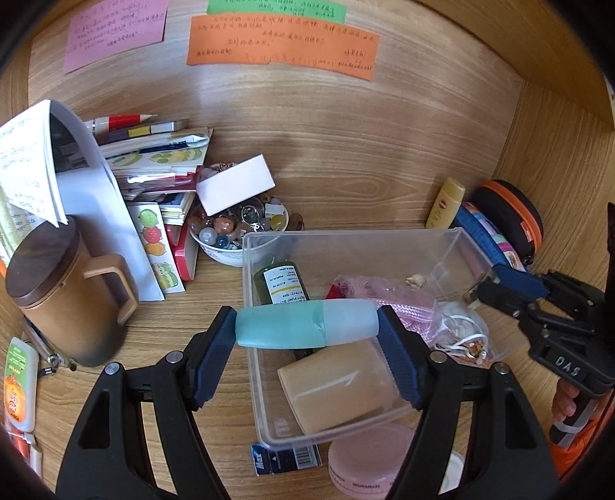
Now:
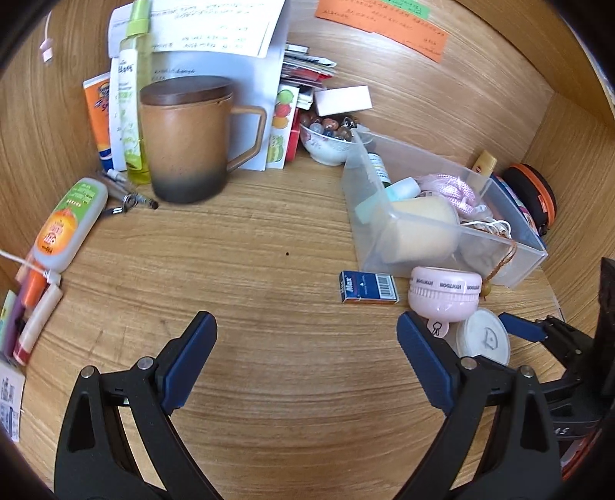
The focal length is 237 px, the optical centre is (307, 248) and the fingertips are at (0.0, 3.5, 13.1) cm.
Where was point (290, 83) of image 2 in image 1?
[147, 198]
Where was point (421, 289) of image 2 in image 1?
[334, 477]
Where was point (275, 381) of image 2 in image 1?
out of view
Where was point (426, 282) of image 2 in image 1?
[338, 477]
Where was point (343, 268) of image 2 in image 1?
[254, 439]
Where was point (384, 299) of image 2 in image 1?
[303, 468]
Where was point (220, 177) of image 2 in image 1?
[114, 335]
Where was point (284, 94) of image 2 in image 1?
[146, 216]
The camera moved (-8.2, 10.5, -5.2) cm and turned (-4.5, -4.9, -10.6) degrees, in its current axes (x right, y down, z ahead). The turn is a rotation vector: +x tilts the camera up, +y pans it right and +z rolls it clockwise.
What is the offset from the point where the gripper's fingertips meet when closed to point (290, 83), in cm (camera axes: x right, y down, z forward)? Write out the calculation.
Match in image 1: (147, 198)
Lens distortion: too large to triangulate
Estimated depth ≈ 21.1 cm
Right of the camera ≈ -1.9 cm
Down from the camera ≈ -18.0 cm
From the fingertips = (right, down, depth) - fingertips = (-1.9, -18.0, 21.1) - (0.0, 3.5, 13.1) = (-1.9, -21.5, 8.0) cm
Between the fingers? no
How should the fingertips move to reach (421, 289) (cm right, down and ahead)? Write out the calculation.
Match in image 1: (334, 477)
Lens distortion: too large to triangulate
Estimated depth ≈ 15.6 cm
Right of the camera ≈ 8.3 cm
Down from the camera ≈ 3.0 cm
From the fingertips = (right, down, depth) - fingertips = (8.3, 3.0, 15.6) - (0.0, 3.5, 13.1) = (8.3, -0.5, 2.5) cm
Between the fingers? no
